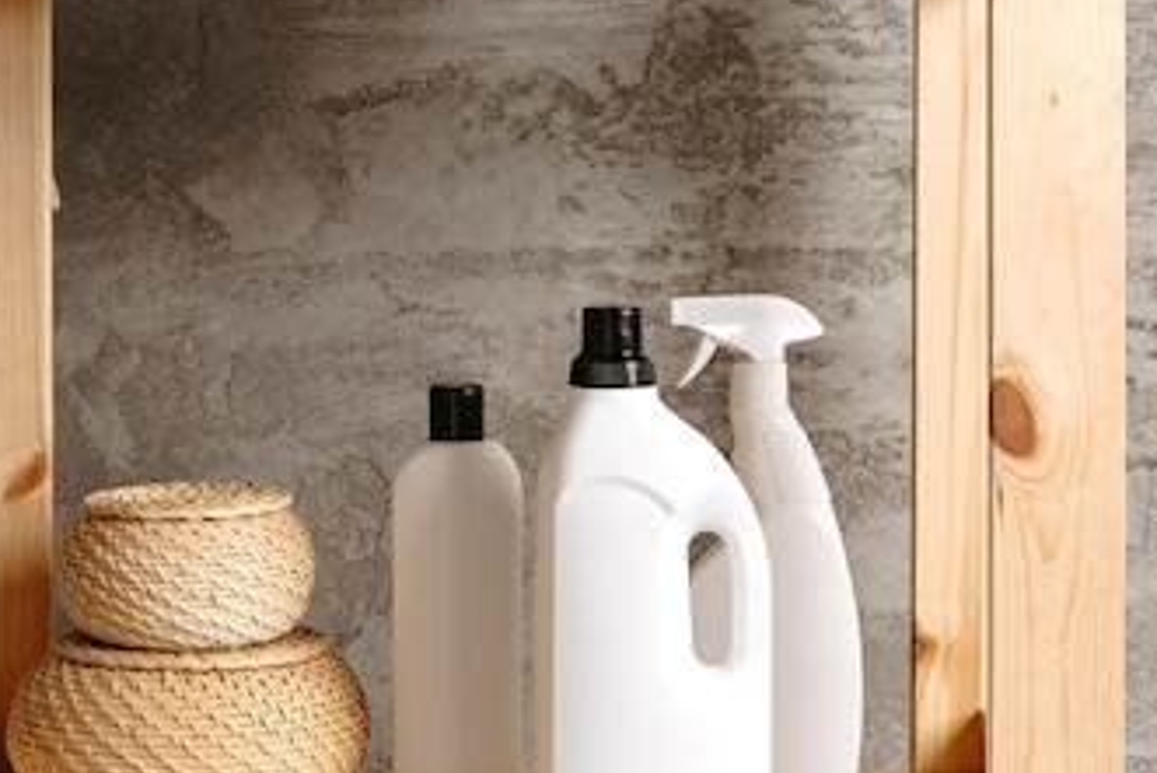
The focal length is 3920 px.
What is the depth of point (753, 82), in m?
2.234
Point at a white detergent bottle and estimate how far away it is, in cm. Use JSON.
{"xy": [634, 627], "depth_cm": 189.2}
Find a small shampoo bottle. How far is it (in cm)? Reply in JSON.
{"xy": [456, 620], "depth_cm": 198.2}
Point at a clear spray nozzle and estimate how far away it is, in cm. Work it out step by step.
Pixel: (742, 327)
Edges: (676, 327), (819, 323)
Size in the image = √((819 − 676)² + (327 − 323)²) = 143 px
Actual size ≈ 7.4 cm
Depth = focal length × actual size ÷ size in the image = 3920 × 7.4 ÷ 143 = 202.9 cm
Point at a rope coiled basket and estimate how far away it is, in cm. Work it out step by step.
Pixel: (187, 739)
Edges: (8, 743), (365, 732)
Size in the image = √((365 − 8)² + (743 − 732)²) = 357 px
Actual size ≈ 17.6 cm
Depth = focal length × actual size ÷ size in the image = 3920 × 17.6 ÷ 357 = 193.3 cm
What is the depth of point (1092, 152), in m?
1.852
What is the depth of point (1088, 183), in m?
1.852
